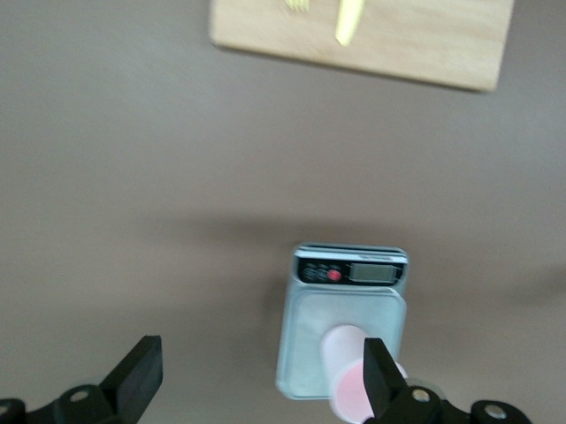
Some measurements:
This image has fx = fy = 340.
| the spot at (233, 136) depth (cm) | 37.8 |
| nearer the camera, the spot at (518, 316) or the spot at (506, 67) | spot at (506, 67) |
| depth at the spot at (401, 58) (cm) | 38.1 |
